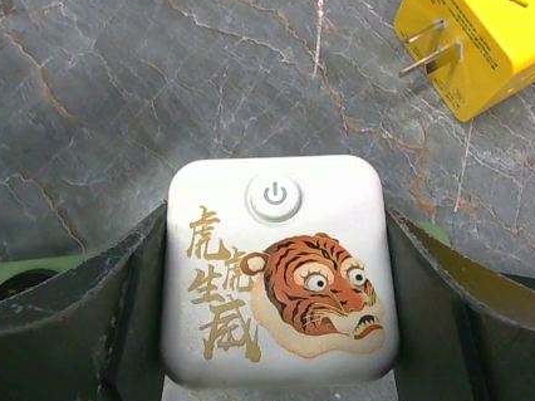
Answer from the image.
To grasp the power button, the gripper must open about 1.3cm.
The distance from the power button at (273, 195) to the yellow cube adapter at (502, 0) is 12.0cm.
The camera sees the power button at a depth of 12.6cm.
